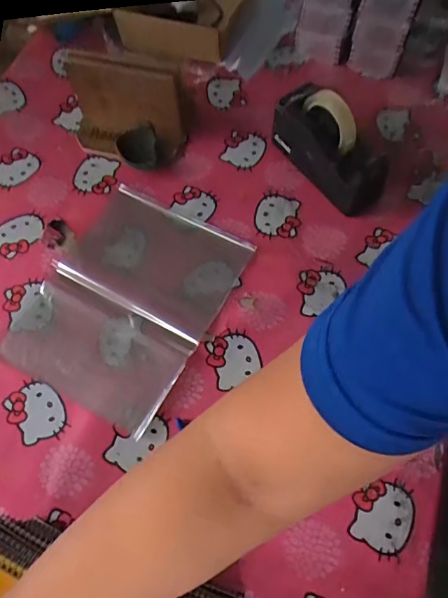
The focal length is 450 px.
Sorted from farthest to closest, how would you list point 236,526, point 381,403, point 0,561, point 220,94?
point 220,94 → point 0,561 → point 236,526 → point 381,403

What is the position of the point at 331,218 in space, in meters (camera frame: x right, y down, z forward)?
(0.169, -0.126, 0.704)

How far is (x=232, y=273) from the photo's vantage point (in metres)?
0.67

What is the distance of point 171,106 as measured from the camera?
717mm

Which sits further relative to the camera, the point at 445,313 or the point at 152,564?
the point at 152,564

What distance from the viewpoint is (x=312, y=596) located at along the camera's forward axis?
20.12 inches

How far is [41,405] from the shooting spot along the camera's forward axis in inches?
23.86

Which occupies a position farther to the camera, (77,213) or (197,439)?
(77,213)

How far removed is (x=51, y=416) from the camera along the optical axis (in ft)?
1.97

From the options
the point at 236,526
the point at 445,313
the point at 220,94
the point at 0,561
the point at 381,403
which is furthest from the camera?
the point at 220,94

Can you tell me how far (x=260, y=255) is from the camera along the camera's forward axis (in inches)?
27.32

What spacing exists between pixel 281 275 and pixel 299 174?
0.19 meters

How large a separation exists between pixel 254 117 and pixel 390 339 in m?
0.66

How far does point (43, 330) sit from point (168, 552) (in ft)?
1.49

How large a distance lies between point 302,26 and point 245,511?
0.83 metres

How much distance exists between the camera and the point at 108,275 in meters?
0.69

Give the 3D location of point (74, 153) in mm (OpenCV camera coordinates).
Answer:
(-257, -251, 772)

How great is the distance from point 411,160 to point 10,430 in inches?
29.73

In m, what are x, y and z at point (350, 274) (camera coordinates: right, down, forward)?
(0.190, -0.037, 0.675)

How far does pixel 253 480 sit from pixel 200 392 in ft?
1.18

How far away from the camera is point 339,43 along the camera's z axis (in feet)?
2.51

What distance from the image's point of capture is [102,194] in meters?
0.74
